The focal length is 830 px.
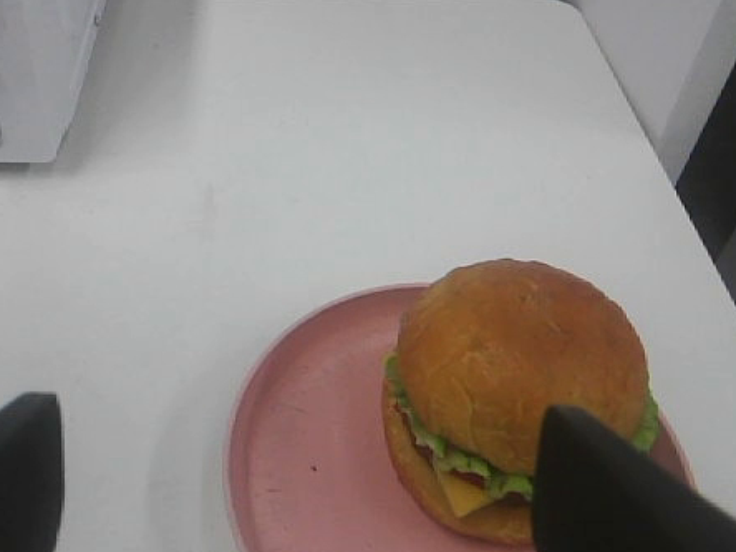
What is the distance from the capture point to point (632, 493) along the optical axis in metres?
0.098

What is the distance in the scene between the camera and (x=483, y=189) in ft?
1.759

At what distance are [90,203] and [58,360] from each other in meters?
0.118

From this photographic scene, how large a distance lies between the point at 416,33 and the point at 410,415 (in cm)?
39.1

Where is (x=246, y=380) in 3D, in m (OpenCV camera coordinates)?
(-0.058, 0.049, 0.391)

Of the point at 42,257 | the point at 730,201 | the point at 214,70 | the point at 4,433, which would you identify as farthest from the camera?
the point at 730,201

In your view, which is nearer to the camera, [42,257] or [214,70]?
[42,257]

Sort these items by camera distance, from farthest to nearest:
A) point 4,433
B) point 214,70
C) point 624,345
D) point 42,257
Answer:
point 214,70 → point 42,257 → point 624,345 → point 4,433

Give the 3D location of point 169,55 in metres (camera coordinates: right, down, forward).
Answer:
(-0.148, -0.165, 0.606)

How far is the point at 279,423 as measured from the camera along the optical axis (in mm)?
399

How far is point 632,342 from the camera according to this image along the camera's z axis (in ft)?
1.131

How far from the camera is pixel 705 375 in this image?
455mm

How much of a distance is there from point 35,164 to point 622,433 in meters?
0.385

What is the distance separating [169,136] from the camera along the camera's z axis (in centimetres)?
54.6

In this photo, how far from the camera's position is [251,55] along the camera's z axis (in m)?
0.614

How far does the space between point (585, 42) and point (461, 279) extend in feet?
1.242

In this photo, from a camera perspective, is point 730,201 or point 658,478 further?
point 730,201

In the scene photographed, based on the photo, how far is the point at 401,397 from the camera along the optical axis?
35.7cm

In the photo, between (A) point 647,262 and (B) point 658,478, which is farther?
(A) point 647,262

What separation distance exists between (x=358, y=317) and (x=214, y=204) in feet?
0.441

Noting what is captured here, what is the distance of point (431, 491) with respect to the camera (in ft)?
1.172

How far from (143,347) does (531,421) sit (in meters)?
0.212

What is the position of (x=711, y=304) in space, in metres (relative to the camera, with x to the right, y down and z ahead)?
(0.194, 0.015, 0.489)
